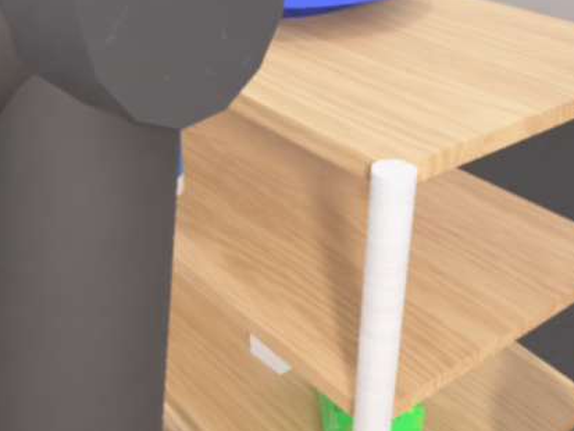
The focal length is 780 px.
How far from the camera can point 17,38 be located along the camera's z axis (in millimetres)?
226

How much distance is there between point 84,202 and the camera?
0.257 metres

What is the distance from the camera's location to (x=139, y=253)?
27.7cm

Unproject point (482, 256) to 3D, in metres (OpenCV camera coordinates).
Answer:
(0.142, 0.030, 0.560)

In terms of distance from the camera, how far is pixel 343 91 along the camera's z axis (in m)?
0.429

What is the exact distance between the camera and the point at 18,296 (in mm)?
269

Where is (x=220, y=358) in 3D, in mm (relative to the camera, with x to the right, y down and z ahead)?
(-59, 126, 689)

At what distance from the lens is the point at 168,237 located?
0.292m

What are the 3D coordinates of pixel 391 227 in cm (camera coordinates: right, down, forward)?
(4.7, 0.5, 34.9)

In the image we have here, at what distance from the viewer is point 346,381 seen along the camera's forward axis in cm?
44.5

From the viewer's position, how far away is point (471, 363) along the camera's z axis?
18.54 inches

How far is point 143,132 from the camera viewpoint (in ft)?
0.853
